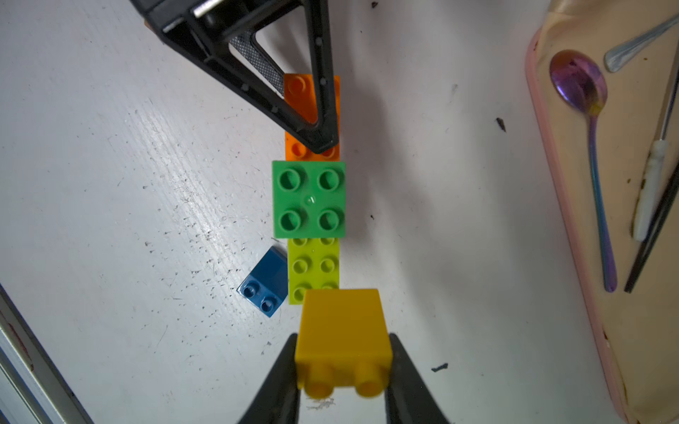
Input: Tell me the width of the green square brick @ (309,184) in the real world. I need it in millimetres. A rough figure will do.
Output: roughly 36 mm
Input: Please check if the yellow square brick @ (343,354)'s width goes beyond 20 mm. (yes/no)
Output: Yes.
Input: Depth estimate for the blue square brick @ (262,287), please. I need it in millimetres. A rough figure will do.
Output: The blue square brick @ (262,287) sits about 174 mm away.
